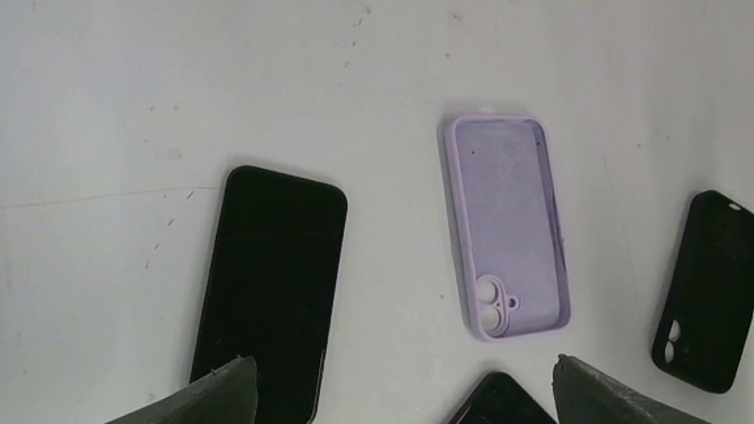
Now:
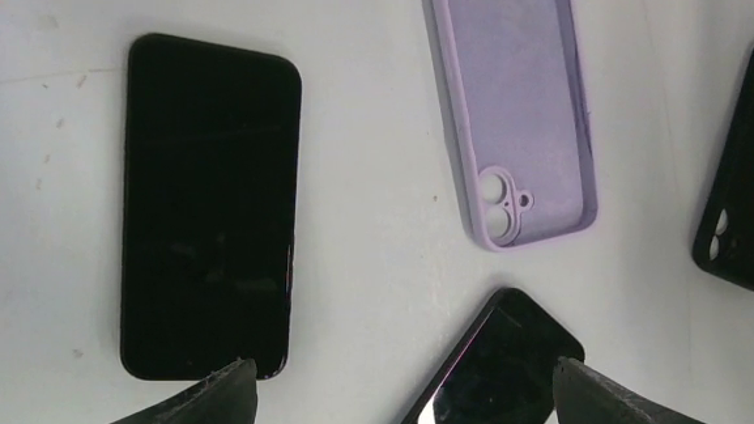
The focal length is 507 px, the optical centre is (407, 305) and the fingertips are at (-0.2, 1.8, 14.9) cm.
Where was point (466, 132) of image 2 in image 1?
[468, 247]
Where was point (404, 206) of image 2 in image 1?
[417, 300]
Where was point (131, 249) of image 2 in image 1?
[208, 318]
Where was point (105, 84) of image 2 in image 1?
[207, 197]
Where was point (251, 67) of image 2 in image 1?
[313, 191]
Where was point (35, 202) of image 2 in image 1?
[142, 277]
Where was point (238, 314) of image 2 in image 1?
[281, 376]
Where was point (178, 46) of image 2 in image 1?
[263, 174]
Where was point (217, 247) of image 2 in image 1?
[272, 323]
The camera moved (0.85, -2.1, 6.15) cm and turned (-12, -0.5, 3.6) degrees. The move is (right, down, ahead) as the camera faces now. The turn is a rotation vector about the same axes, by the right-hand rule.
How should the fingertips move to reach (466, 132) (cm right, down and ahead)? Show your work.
Same point in image 1: (468, 247)
Lens distortion: small
With the camera's turn undone = (468, 247) rotated by (12, 0.5, -3.6) degrees = (468, 131)
Disparity in x = 468 - 466 = 2 px, too small to triangulate
Estimated depth ≈ 25.7 cm
Right of the camera = (x - centre x) × depth / focal length = (466 - 407) × 25.7 / 507 = 3.0 cm
Down from the camera = (y - centre y) × depth / focal length = (132 - 305) × 25.7 / 507 = -8.8 cm
From the fingertips = (right, down, depth) - fingertips = (3.0, -8.8, 25.7) - (-0.2, 1.8, 14.9) = (3.2, -10.6, 10.8) cm
Between the fingers? no
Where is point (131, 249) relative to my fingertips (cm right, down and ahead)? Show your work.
Same point in image 1: (208, 318)
Lens distortion: small
With the camera's turn undone = (208, 318) rotated by (12, 0.5, -3.6) degrees = (208, 224)
Disparity in x = 208 - 131 = 77 px
Pixels from centre = 208 - 407 = -199 px
Depth = (focal length × move right - pixels from centre × move ahead) / disparity = (507 × 0.85 - (-199) × 6.15) / 77 = (430.95 - (-1223.85)) / 77 = 1654.8 / 77 = 21.5 cm
Right of the camera = (x - centre x) × depth / focal length = (131 - 407) × 21.5 / 507 = -11.7 cm
Down from the camera = (y - centre y) × depth / focal length = (249 - 305) × 21.5 / 507 = -2.4 cm
From the fingertips = (right, down, depth) - fingertips = (-11.7, -2.4, 21.5) - (-0.2, 1.8, 14.9) = (-11.5, -4.2, 6.6) cm
Between the fingers? no
